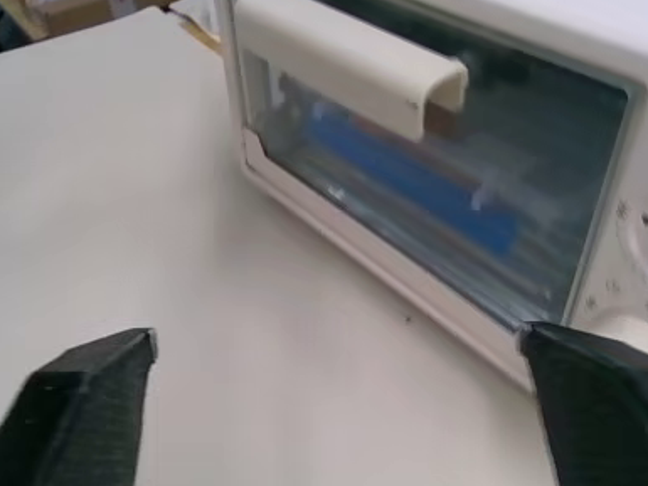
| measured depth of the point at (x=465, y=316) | 0.331 metres |
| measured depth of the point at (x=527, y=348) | 0.102 metres |
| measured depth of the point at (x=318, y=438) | 0.318 metres |
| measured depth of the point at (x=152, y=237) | 0.437 metres |
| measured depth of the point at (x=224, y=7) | 0.368 metres |
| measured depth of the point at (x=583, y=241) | 0.259 metres |
